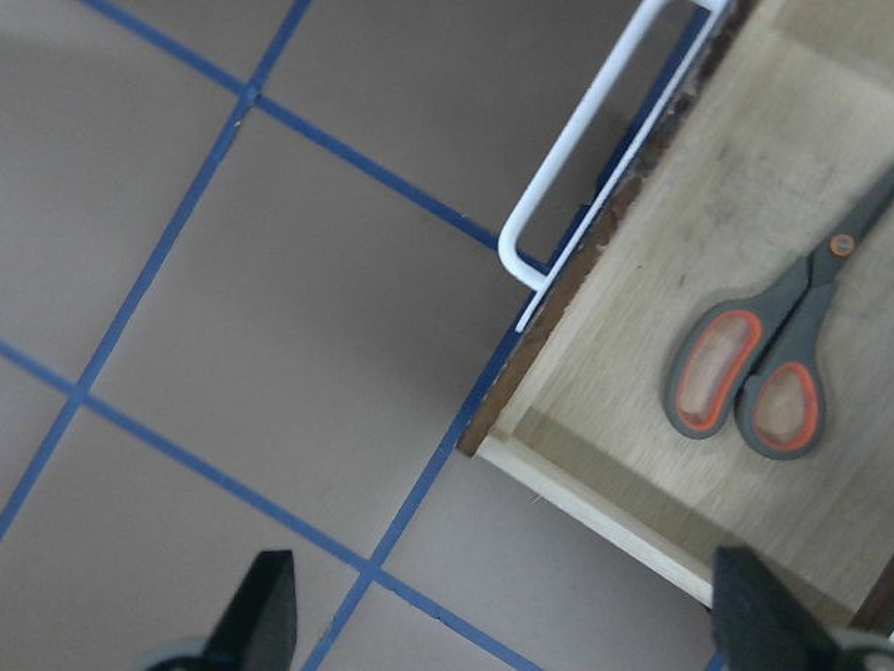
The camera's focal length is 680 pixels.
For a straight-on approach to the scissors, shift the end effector 14 cm to the right and 2 cm up.
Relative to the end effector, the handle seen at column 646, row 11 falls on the right.
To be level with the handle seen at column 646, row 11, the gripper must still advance 18 cm.
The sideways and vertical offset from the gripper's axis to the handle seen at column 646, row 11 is 8 cm to the right and 18 cm up.
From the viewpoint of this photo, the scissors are 34 cm away.
